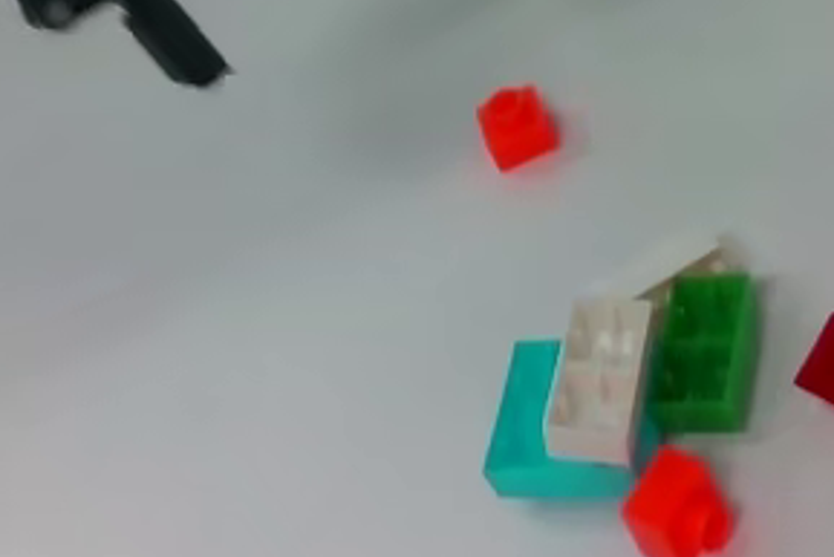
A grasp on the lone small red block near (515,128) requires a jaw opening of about 1.8 centimeters.
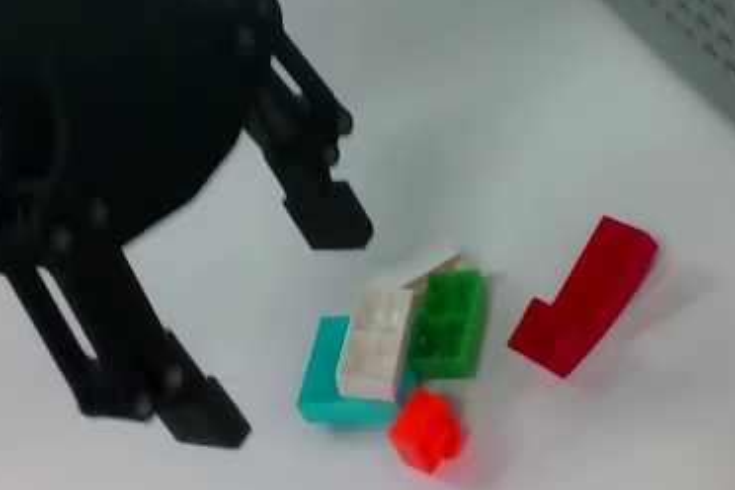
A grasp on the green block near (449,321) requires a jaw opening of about 1.9 centimeters.
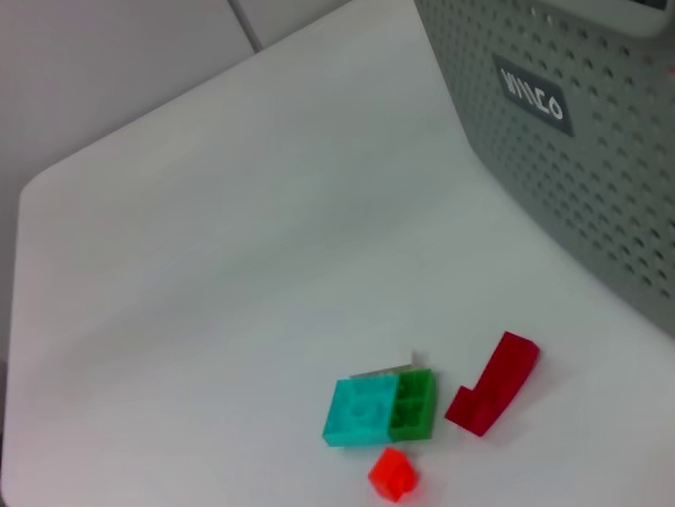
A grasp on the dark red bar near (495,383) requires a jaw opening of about 1.7 centimeters.
